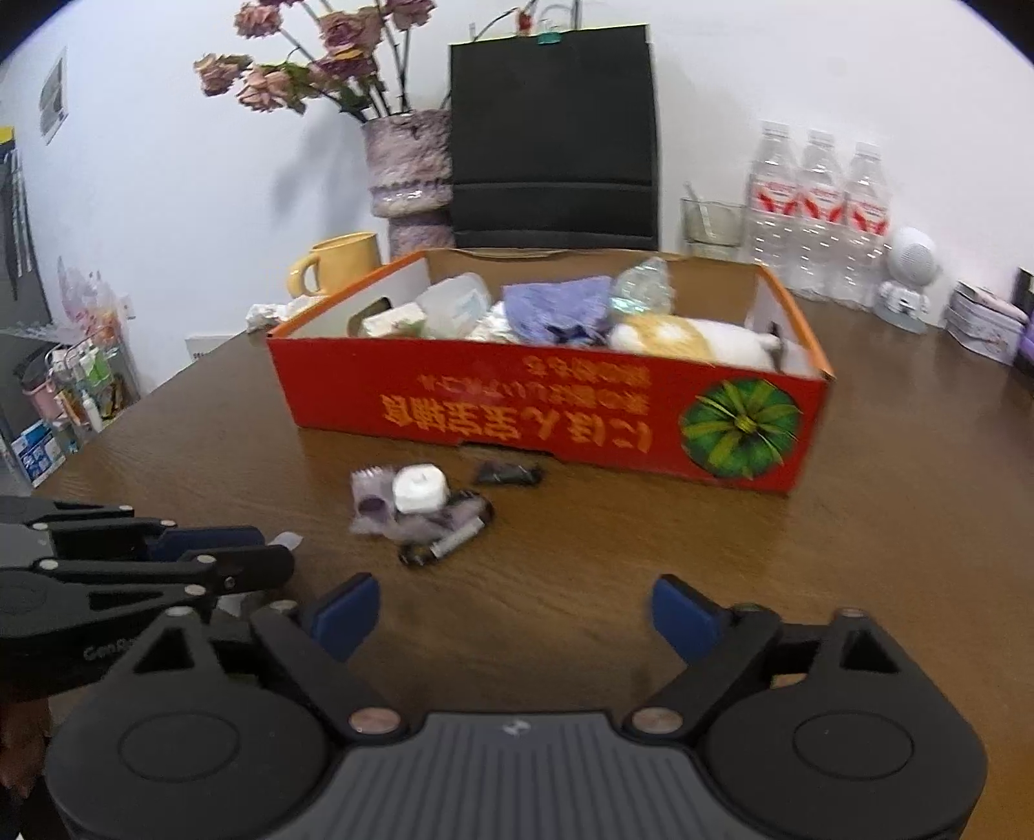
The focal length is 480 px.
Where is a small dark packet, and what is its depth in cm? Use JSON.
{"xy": [490, 473], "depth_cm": 25.8}
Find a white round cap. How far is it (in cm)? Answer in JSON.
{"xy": [421, 488], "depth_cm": 24.3}
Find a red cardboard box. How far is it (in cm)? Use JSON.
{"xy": [734, 427], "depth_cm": 21.7}
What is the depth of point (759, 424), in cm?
21.1
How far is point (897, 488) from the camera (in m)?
0.23
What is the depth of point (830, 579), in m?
0.18
